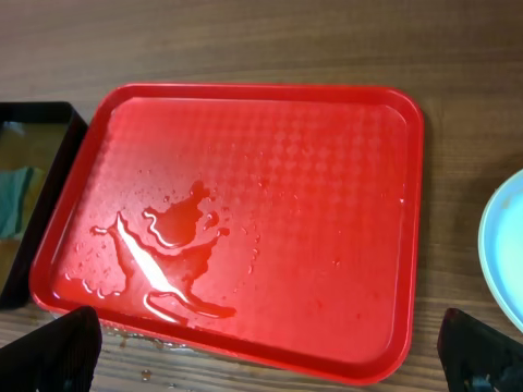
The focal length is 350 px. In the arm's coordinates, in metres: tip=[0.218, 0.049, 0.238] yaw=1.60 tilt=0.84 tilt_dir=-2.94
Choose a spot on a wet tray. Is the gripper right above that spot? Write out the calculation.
Wet tray: at (230, 240)
Going straight down, the gripper lands at: (322, 338)
Gap right in the image ≈ -0.091 m
Gap up in the image ≈ 0.096 m
Image right, in the arm's axes = (cos(yaw), sin(yaw)) = (cos(1.60), sin(1.60)) = (-0.029, 1.000)
Image up, in the arm's axes = (-sin(yaw), cos(yaw)) = (-1.000, -0.029)
Move = gap right · image right + gap up · image up = -0.091 · (-0.029, 1.000) + 0.096 · (-1.000, -0.029) = (-0.093, -0.094) m
New position = tip + move = (0.218, 0.049) + (-0.093, -0.094) = (0.125, -0.045) m
Length of the move = √((-0.093)² + (-0.094)²) = 0.132 m
Lined up (within 0.02 m)? 0.132 ≥ 0.02, so no
